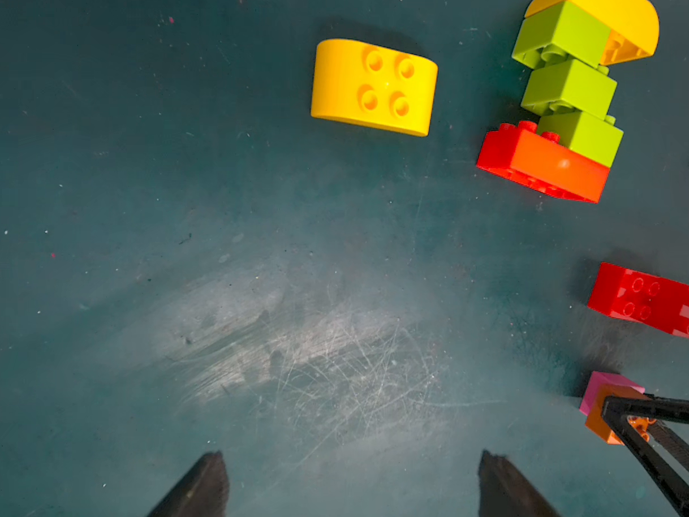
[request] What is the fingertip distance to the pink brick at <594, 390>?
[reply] 256 mm
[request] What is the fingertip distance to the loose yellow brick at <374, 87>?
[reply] 152 mm
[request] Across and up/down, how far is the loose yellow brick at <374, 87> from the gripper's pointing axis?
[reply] right 9 mm, then up 76 mm
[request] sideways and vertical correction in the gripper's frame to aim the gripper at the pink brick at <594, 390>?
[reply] right 175 mm, then down 115 mm
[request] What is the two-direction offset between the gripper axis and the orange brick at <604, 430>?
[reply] right 171 mm, then down 126 mm
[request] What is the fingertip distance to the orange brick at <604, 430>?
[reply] 245 mm
